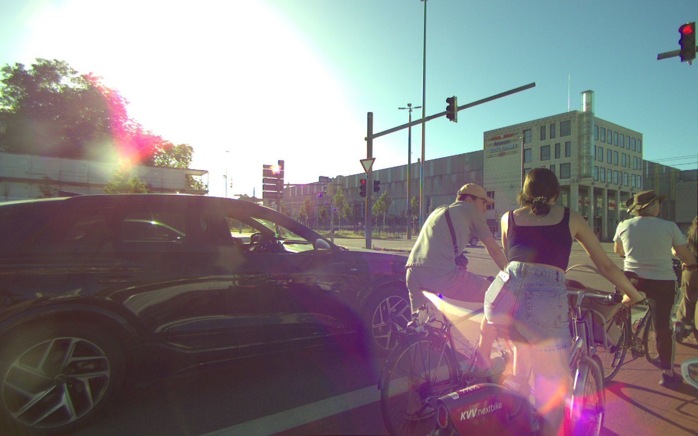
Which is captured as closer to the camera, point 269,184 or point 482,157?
point 269,184

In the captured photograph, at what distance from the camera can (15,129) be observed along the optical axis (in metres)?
47.8

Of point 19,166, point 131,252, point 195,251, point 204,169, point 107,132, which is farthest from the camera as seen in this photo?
point 107,132

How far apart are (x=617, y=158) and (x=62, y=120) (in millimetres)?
91007

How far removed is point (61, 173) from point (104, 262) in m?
47.9

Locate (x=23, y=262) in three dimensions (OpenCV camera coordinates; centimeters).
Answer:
(-235, 29, 256)

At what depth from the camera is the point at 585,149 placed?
59.4 meters

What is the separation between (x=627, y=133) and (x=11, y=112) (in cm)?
10319

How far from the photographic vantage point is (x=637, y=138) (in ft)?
243

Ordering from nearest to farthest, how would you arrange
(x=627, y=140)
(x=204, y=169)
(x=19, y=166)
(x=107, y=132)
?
(x=19, y=166) → (x=204, y=169) → (x=107, y=132) → (x=627, y=140)

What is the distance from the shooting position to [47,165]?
38.6m

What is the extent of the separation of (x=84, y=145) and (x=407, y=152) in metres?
40.7

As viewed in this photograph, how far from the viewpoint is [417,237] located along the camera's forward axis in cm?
262

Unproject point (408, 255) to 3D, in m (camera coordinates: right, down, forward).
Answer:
(0.41, 0.24, 2.57)

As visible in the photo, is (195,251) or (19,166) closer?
(195,251)

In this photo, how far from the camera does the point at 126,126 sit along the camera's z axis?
161ft

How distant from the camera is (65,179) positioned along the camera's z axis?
39.5 metres

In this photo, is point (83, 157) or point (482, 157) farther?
point (482, 157)

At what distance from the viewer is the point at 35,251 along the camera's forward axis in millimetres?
2463

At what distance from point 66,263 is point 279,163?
103 feet

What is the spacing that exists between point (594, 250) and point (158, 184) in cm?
4936

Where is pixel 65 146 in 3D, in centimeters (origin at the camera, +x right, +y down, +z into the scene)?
(-3599, -903, 4510)

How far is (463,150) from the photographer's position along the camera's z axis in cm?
7786
